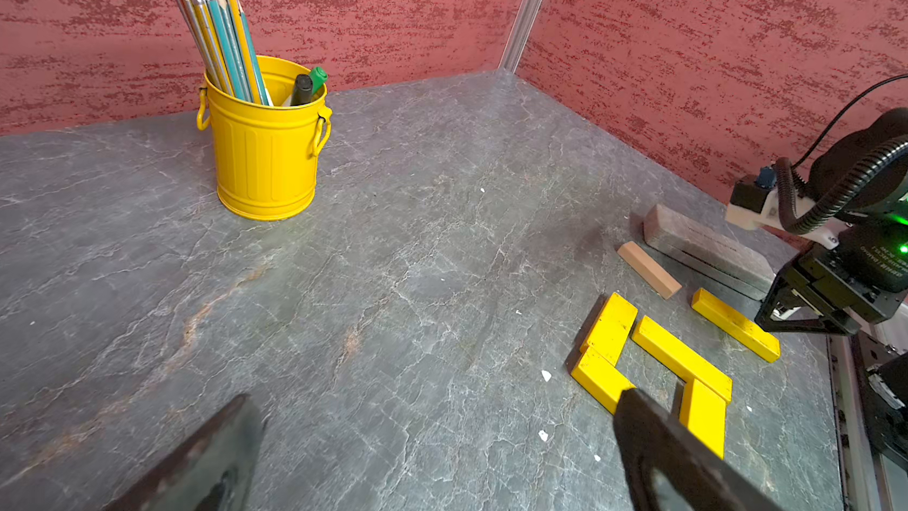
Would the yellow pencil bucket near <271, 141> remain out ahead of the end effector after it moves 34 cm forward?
no
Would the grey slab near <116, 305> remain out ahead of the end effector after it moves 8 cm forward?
yes
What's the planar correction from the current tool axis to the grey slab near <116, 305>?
left 23.2 cm / down 9.2 cm
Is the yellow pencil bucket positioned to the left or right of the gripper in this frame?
left
